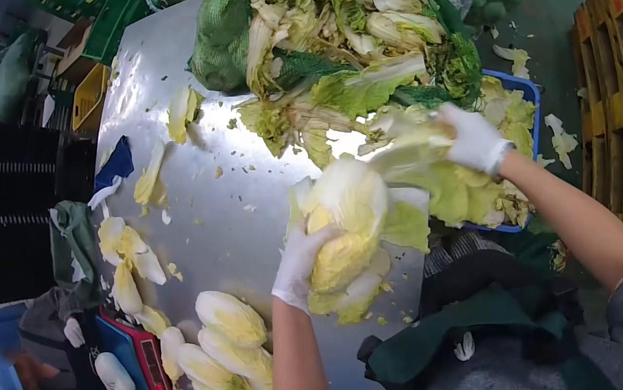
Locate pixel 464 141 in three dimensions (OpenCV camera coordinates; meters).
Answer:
(0.196, -0.069, 0.342)

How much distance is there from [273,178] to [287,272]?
279 mm

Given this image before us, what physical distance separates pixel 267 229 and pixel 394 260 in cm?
26.7

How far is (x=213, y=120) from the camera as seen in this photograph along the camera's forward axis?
68.0 centimetres

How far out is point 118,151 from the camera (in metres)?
0.83

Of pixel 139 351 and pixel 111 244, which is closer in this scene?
pixel 139 351

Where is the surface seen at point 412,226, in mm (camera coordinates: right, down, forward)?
(181, 58, 513)

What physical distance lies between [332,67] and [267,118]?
0.16 meters

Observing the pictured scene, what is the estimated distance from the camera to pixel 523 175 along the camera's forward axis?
27.7 cm

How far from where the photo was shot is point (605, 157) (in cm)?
75.0

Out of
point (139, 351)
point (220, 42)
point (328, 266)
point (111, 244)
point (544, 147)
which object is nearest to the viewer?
point (328, 266)

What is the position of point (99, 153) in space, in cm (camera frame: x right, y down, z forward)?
(-82.6, -13.9, 91.8)

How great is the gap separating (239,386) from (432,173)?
0.67 meters

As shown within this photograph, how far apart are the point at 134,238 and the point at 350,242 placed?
0.72 m

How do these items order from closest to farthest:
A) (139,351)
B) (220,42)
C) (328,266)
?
(328,266), (220,42), (139,351)

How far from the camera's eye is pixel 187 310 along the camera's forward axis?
0.74 m

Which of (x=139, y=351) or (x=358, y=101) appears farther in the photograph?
(x=139, y=351)

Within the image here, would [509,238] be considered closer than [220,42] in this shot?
No

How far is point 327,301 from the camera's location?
1.821 feet

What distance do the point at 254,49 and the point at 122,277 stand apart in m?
0.77

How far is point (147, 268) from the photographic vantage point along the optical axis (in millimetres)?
757

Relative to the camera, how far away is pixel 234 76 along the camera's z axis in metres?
0.58

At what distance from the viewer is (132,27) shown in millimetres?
880
